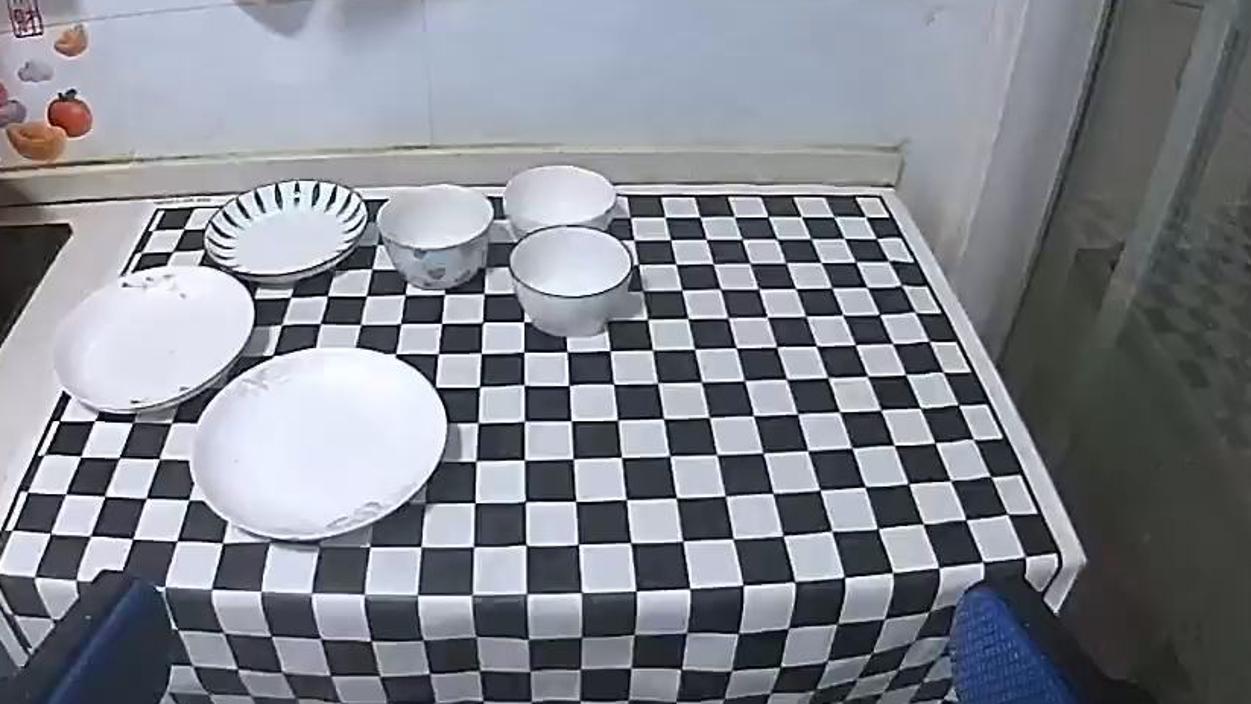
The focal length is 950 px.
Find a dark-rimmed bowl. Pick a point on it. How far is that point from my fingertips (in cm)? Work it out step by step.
Where the fingertips would meet: at (571, 568), depth ≈ 12.9 cm
Dark-rimmed bowl: at (572, 280), depth ≈ 86.8 cm
Ahead = object depth - fingertip depth = 86.8 - 12.9 = 73.9 cm
Right of the fingertips ≈ 0.7 cm
Down from the fingertips ≈ -6.1 cm
Total distance = √(ahead² + right² + down²) = √(73.9² + 0.7² + (-6.1)²) = 74.2 cm
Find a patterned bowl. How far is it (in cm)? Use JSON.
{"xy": [435, 237], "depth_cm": 93.6}
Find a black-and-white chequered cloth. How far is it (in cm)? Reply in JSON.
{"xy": [690, 496], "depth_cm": 72.9}
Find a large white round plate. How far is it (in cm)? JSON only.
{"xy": [321, 443], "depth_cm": 76.1}
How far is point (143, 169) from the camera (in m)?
1.056
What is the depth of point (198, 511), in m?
0.702
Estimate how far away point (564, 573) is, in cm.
66.9
